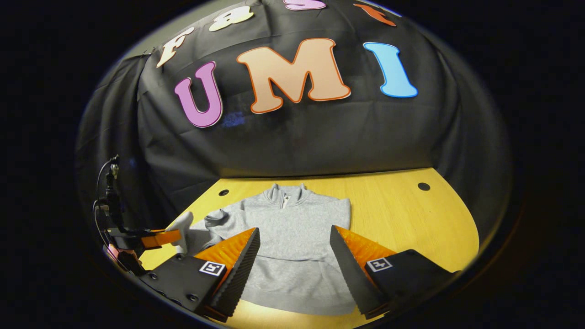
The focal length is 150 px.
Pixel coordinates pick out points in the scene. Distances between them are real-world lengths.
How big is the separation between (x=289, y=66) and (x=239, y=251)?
22.30 inches

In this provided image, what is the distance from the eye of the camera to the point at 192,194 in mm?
698

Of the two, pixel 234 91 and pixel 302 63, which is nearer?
pixel 302 63

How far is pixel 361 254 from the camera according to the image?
0.083m

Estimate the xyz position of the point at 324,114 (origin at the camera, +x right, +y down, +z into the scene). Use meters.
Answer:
(0.111, -0.216, 0.473)

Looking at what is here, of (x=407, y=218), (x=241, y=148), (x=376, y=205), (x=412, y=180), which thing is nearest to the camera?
(x=407, y=218)

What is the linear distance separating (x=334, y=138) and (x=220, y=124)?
1.506ft

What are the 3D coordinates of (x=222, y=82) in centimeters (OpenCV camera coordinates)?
(-27.1, -37.7, 42.6)

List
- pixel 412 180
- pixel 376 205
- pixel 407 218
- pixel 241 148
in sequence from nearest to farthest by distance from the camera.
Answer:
pixel 407 218 → pixel 376 205 → pixel 412 180 → pixel 241 148

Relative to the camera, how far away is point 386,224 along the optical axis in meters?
0.300

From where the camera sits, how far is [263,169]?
0.631 metres

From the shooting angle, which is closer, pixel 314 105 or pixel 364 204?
pixel 364 204

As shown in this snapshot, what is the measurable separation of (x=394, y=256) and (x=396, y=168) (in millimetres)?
565

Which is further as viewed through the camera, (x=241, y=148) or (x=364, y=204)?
(x=241, y=148)

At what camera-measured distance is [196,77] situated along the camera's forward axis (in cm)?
39.6

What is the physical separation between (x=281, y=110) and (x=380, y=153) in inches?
16.26

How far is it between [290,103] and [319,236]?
469 millimetres

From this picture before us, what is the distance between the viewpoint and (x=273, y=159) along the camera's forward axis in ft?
1.954

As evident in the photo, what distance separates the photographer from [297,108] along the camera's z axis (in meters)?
0.477

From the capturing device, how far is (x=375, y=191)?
434 millimetres

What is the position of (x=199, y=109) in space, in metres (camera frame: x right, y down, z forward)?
(-0.396, -0.283, 0.486)

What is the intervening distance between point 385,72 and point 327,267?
712mm

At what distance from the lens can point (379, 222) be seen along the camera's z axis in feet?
1.030
